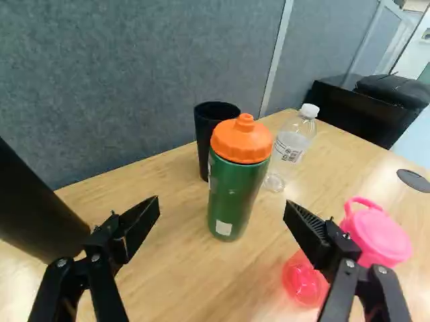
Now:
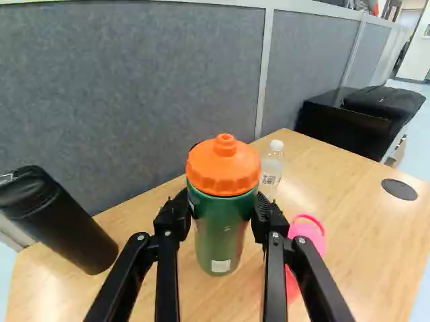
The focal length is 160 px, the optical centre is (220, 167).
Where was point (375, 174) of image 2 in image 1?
[389, 163]
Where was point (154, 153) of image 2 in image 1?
[143, 116]
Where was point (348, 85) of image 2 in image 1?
[355, 72]
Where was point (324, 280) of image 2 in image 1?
on the gripper
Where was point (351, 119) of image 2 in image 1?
[364, 104]
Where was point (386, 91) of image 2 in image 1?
[399, 80]
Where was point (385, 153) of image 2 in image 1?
[395, 142]
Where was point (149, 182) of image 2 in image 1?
[135, 153]
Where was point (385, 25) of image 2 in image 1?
[397, 15]
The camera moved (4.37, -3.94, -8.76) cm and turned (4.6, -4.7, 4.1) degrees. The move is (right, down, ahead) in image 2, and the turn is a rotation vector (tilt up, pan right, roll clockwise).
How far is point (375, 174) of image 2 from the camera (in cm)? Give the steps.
In image 1: (389, 163)
Lens distortion: too large to triangulate
Estimated depth ≈ 53.7 cm
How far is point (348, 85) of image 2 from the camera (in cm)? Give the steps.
In image 1: (355, 72)
Lens distortion: small
Without the rotation = (355, 72) rotated by (-4.6, 4.7, -4.1) degrees = (365, 73)
Shift in x = 365 − 348 = 17 px
Pixels from centre = 365 − 220 = 145 px
Depth = (focal length × move right − pixels from centre × move ahead) ÷ shift = (160 × 4.37 − 145 × (-8.76)) ÷ 17 = (699.2 − (-1270.2)) ÷ 17 = 1969.4 ÷ 17 = 115.8 cm
